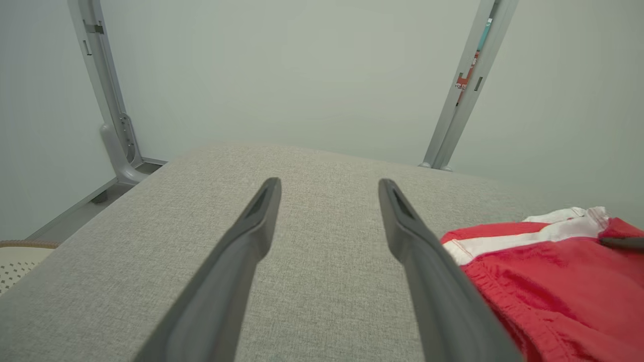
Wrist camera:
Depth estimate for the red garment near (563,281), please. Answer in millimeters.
190 mm
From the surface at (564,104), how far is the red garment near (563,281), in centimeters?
66.1 cm
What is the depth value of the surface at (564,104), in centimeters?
61.3 cm
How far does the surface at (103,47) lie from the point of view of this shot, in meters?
0.694 m
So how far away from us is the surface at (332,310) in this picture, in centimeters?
19.7 cm
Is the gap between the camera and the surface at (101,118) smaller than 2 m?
yes
